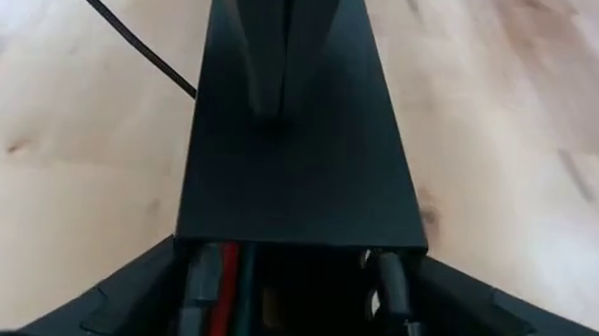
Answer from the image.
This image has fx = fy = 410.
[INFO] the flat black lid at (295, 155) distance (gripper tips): 1.1 inches
